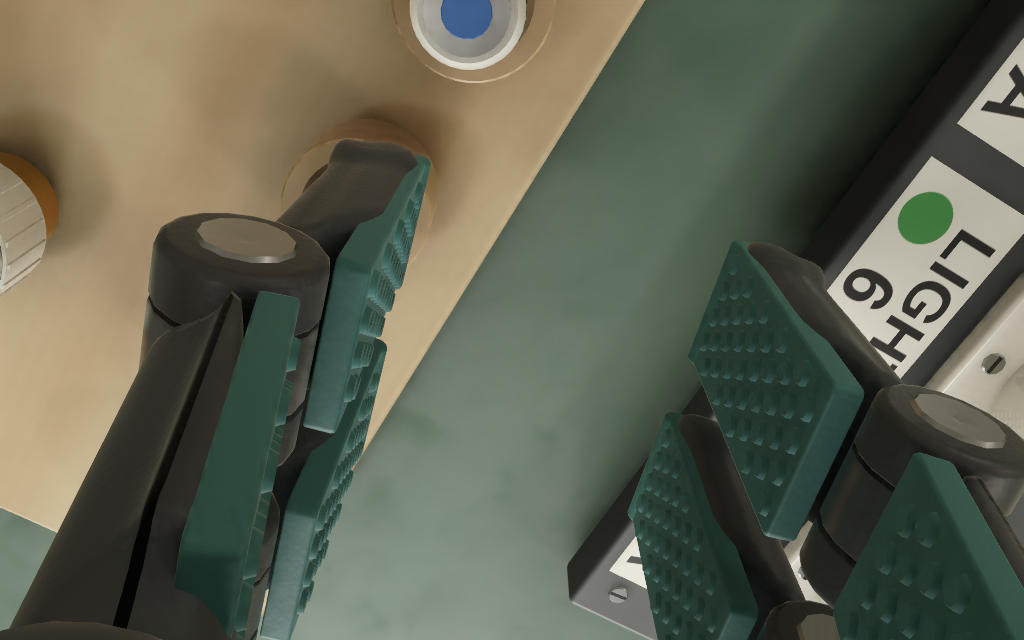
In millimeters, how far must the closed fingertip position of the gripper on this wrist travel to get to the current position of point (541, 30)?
102

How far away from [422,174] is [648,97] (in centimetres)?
12.1

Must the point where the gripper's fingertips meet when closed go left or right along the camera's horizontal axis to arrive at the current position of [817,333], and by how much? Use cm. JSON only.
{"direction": "right", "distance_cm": 3.2}

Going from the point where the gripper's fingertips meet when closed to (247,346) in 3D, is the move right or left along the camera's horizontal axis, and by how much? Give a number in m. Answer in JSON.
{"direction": "left", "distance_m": 0.024}

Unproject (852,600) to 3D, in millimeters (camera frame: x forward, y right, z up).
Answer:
(90, 33, -27)

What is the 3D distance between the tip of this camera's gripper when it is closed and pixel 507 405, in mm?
144

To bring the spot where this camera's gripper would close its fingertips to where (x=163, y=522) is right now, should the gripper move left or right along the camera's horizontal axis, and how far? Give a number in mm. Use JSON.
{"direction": "left", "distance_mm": 23}

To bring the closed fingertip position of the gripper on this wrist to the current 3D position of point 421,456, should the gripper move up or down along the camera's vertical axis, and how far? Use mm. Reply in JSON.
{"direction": "down", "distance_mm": 30}

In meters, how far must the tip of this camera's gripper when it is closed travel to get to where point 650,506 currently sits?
0.030

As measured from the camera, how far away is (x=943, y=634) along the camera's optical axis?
0.233ft

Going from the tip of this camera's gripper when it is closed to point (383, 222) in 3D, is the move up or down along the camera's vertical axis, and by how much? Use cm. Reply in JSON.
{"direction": "up", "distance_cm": 2.2}

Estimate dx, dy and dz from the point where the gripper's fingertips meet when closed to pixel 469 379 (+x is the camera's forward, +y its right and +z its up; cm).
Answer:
(13.9, -1.6, -0.6)

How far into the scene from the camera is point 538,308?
10.19 inches

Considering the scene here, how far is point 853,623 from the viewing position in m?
0.087

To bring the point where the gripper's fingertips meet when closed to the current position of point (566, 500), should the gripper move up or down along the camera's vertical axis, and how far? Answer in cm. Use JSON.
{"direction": "down", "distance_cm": 4.4}

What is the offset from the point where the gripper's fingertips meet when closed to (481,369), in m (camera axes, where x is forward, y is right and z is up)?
(0.138, -0.012, -0.003)

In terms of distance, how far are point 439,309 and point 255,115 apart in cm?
6.8

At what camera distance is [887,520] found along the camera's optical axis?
3.44 inches

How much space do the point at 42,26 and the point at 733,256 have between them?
0.178m

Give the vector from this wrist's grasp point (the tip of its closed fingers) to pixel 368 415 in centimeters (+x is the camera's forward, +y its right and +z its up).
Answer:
(1.8, -2.6, -0.4)
